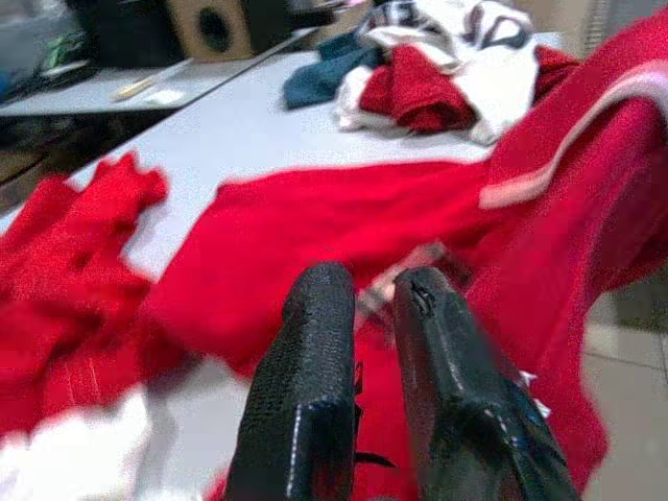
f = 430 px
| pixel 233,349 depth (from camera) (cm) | 26 |
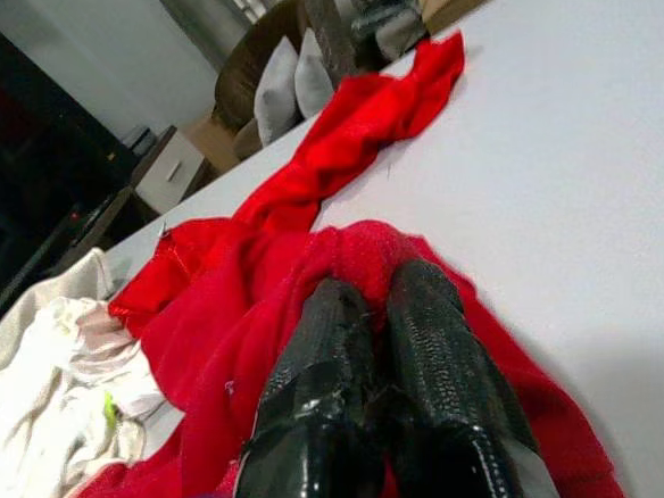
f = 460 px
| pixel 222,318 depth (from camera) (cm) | 31 |
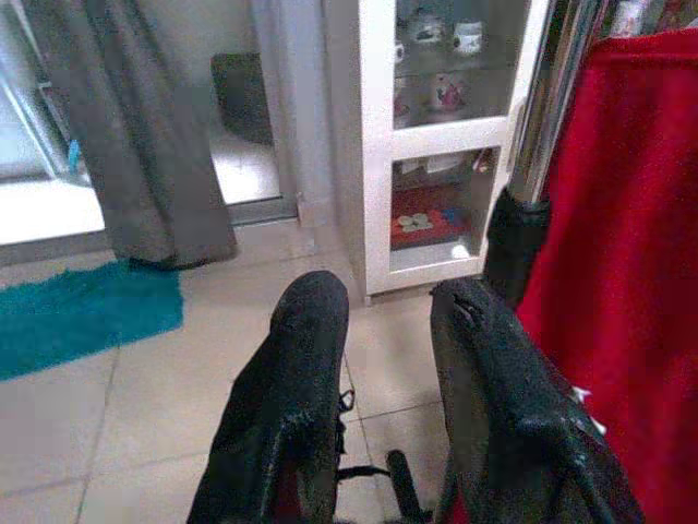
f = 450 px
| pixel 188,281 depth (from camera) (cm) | 117 |
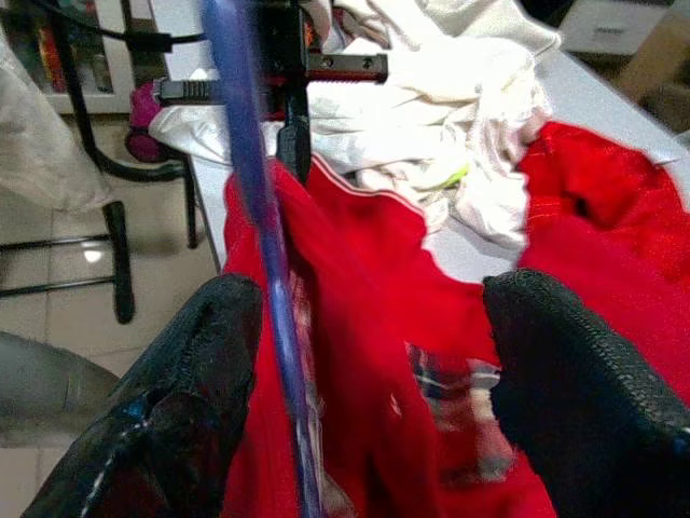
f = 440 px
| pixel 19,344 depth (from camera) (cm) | 37 |
